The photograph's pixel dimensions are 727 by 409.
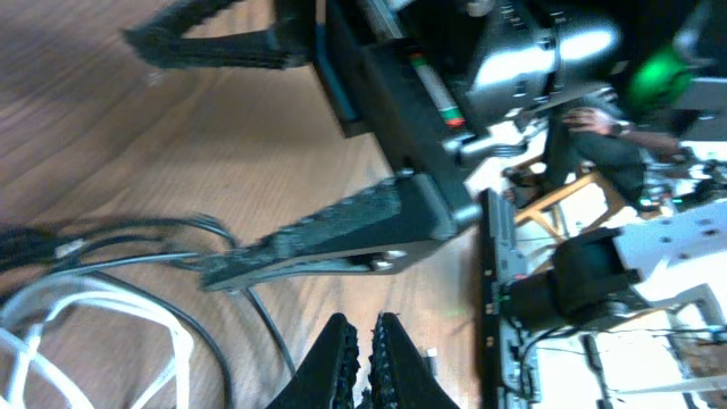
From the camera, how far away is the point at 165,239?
0.266 meters

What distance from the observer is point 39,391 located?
19.1 centimetres

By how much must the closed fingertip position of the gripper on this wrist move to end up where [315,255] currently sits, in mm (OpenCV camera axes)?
(-14, -19, 15)

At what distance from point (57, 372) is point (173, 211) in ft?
0.391

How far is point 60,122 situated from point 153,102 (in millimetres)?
70

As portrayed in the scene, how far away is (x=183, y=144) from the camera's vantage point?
0.310 m

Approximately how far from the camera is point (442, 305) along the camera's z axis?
0.418m

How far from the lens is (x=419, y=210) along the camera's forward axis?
0.108 metres

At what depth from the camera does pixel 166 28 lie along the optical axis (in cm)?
14.4

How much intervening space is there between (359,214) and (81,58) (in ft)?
1.018

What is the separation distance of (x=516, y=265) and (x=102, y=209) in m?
0.475

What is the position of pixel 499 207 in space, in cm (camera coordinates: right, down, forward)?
(20.8, 0.4, 57.7)

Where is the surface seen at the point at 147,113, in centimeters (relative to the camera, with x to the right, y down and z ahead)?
(-18.2, -7.6, 30.3)

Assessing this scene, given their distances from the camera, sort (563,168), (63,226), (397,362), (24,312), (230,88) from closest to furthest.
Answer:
1. (397,362)
2. (24,312)
3. (63,226)
4. (230,88)
5. (563,168)

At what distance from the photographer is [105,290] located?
22.9 centimetres

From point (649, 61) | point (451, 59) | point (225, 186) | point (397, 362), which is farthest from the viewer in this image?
point (225, 186)

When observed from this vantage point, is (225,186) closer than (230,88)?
Yes

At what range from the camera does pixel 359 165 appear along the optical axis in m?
0.443

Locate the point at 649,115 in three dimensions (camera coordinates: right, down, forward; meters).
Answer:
(0.125, -0.040, 0.161)

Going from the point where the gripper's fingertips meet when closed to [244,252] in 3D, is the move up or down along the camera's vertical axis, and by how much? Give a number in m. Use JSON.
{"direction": "up", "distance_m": 0.019}

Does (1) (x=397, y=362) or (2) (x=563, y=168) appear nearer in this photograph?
(1) (x=397, y=362)

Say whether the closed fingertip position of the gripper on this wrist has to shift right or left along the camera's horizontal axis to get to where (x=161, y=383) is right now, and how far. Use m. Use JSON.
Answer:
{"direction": "left", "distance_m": 0.125}

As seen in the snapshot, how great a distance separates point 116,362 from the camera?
0.708 ft

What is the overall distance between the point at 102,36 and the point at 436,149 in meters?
0.339

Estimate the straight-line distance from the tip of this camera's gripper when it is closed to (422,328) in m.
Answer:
0.307

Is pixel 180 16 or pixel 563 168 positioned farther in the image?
pixel 563 168

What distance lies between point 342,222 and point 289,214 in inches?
9.59
